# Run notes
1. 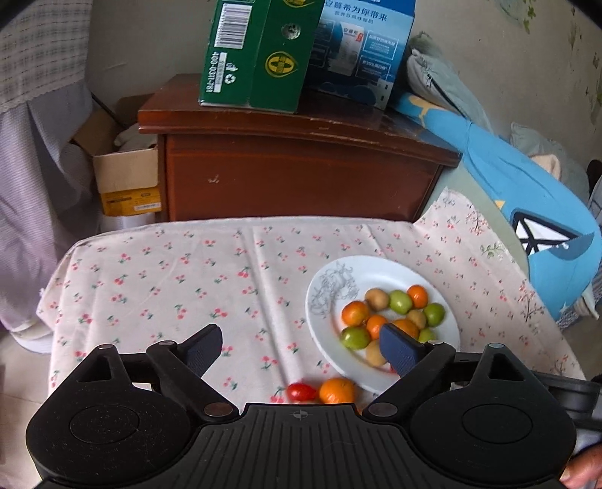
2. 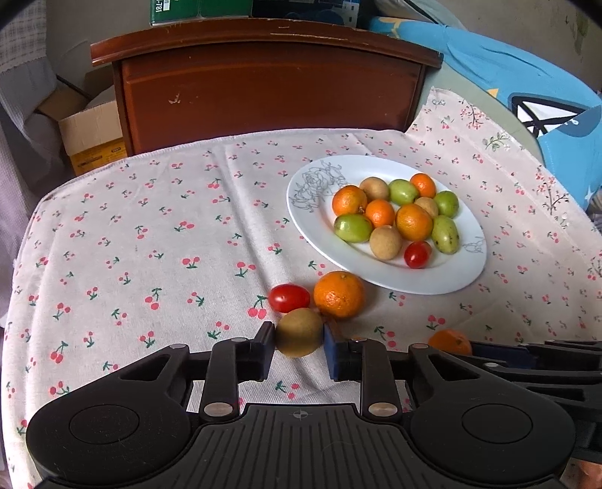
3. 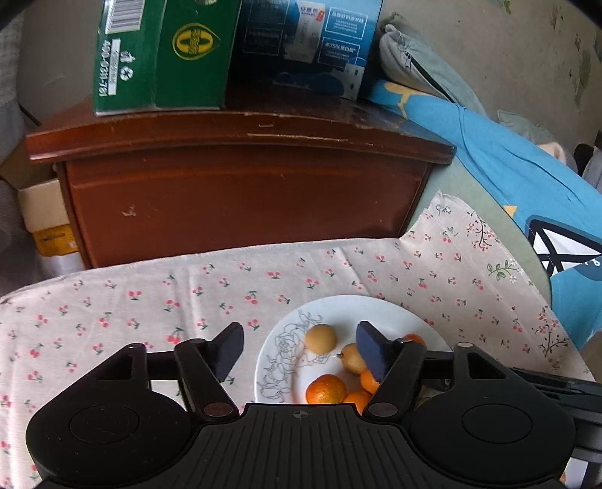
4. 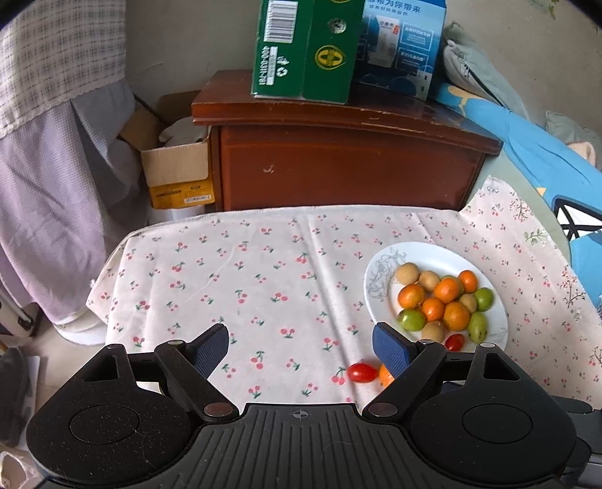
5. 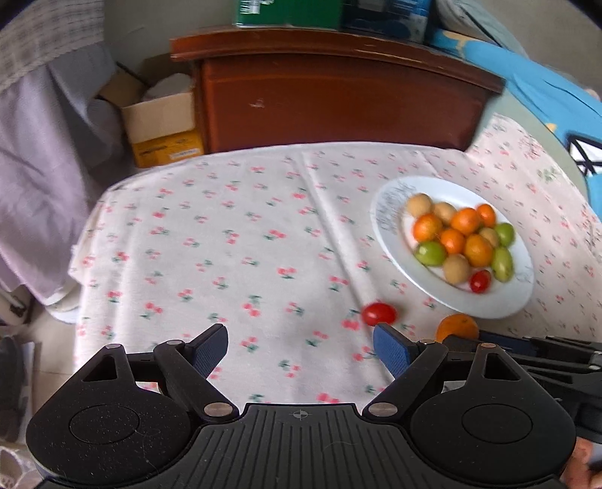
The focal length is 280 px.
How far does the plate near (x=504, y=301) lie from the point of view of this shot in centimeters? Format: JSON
{"answer_cm": 21.9}
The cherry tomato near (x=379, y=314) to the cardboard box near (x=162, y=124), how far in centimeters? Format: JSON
{"answer_cm": 44.2}
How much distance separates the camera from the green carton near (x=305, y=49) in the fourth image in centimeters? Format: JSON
{"answer_cm": 25.0}
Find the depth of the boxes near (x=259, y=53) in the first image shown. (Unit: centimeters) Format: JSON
{"answer_cm": 24.1}
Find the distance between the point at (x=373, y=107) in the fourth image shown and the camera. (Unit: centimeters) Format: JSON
{"answer_cm": 32.2}
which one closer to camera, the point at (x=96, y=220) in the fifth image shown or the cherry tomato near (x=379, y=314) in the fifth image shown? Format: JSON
{"answer": "cherry tomato near (x=379, y=314) in the fifth image shown"}
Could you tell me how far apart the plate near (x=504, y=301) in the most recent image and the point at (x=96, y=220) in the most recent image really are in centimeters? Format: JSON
{"answer_cm": 48.7}
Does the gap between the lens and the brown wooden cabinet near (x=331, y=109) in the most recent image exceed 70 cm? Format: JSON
{"answer": false}
